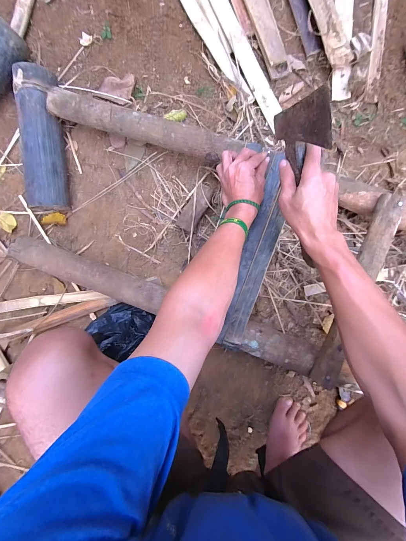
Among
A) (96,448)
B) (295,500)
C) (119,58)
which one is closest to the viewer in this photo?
(96,448)

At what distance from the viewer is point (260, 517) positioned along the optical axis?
0.946ft

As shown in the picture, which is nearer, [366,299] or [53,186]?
[366,299]

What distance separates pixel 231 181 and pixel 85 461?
420mm

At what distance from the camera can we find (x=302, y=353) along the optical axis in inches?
20.97

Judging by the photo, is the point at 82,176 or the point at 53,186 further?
the point at 82,176

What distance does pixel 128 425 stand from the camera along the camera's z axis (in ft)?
0.682

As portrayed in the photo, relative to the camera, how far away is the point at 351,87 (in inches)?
21.86

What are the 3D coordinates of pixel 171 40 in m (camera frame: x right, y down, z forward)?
(-0.078, -0.575, 0.576)

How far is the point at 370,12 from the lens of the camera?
55.1cm

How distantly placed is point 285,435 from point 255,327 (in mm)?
282

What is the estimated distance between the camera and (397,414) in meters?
0.281

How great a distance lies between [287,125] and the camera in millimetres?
338

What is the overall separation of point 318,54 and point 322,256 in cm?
55.4

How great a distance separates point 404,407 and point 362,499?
0.576 feet

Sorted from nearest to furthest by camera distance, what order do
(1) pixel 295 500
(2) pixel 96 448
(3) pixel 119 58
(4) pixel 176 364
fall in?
(2) pixel 96 448 < (4) pixel 176 364 < (1) pixel 295 500 < (3) pixel 119 58

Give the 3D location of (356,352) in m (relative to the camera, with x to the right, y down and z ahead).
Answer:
(0.187, 0.098, 0.319)

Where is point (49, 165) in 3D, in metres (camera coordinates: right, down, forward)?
(-0.354, -0.245, 0.550)

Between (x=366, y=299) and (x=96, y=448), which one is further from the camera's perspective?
(x=366, y=299)

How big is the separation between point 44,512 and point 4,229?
691 millimetres

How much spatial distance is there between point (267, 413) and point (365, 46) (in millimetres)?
896

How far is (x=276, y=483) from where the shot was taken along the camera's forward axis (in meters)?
0.441

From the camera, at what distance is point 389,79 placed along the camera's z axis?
0.565 m
